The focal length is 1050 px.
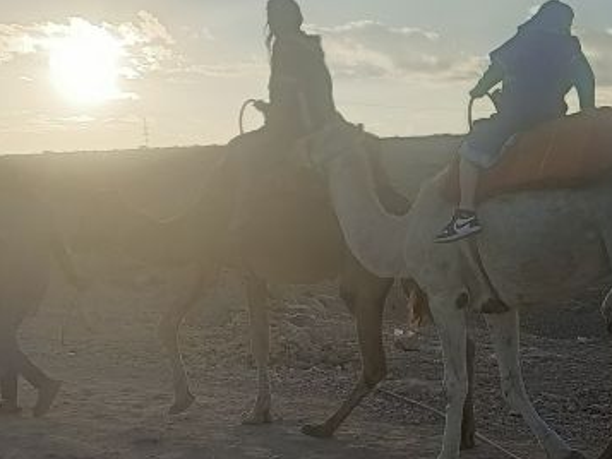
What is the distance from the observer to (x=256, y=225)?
363 inches

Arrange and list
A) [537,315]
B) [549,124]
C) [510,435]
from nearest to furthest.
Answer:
[549,124], [510,435], [537,315]

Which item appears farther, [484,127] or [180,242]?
[180,242]

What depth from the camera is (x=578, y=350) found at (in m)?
13.9

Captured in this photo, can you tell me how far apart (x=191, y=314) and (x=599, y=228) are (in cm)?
1110

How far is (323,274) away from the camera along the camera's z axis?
9178 mm

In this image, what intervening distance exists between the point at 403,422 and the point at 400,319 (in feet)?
36.2

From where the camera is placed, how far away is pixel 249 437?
8467 millimetres

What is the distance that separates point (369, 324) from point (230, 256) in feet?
5.49

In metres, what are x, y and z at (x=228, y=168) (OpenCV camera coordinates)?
(-0.69, -0.55, 9.69)

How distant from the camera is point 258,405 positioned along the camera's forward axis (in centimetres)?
909

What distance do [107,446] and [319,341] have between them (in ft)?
20.1

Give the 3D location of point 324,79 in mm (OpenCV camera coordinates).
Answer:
(172, -1295, 9088)

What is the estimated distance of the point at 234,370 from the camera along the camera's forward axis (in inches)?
475

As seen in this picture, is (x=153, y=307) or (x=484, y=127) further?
(x=153, y=307)

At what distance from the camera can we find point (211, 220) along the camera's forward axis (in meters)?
9.68

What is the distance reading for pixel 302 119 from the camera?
8830mm

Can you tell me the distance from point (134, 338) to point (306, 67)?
6.75 meters

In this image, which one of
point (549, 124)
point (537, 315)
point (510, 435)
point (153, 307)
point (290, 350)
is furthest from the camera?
point (537, 315)

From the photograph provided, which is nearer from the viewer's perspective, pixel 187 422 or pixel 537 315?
pixel 187 422

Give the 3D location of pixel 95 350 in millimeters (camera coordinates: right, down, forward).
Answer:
(-2656, 1543, 13683)

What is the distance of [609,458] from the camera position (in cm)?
692

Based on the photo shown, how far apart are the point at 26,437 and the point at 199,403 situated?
7.01 ft
